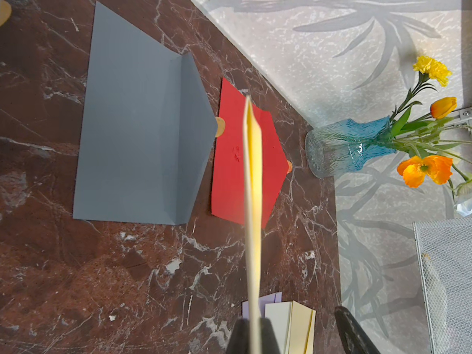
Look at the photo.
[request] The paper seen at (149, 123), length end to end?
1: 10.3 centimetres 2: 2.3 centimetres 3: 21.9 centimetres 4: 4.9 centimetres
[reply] 3
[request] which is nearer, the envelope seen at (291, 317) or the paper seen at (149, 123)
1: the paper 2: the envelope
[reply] 1
